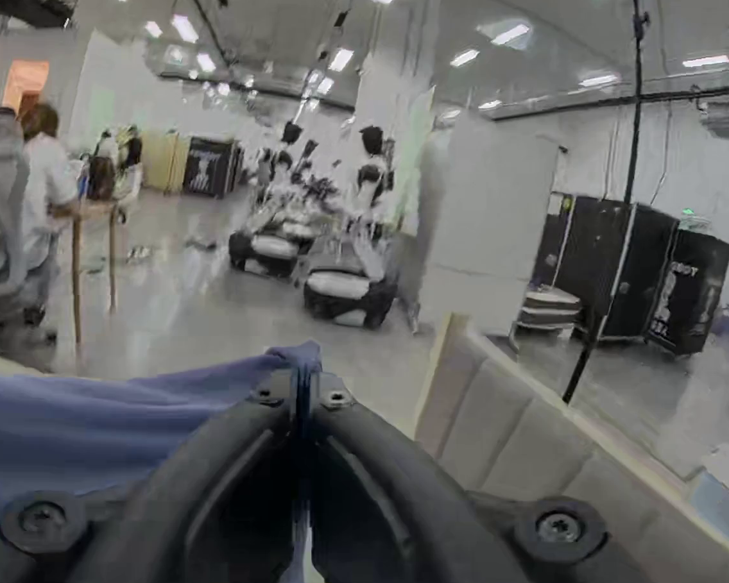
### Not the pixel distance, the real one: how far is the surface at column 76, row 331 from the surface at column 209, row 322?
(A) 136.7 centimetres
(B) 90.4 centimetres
(B) 90.4 centimetres

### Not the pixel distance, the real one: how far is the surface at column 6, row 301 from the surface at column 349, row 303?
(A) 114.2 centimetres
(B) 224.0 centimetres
(B) 224.0 centimetres

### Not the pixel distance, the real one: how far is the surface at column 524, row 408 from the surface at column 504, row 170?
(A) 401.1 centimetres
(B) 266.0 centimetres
(B) 266.0 centimetres

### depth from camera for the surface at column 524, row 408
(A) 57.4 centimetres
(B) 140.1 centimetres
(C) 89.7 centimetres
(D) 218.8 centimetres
(A) 57.4 centimetres

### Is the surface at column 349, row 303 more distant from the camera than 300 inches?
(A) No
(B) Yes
(A) No

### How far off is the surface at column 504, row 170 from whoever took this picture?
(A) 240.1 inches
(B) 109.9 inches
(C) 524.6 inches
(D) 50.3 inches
(B) 109.9 inches

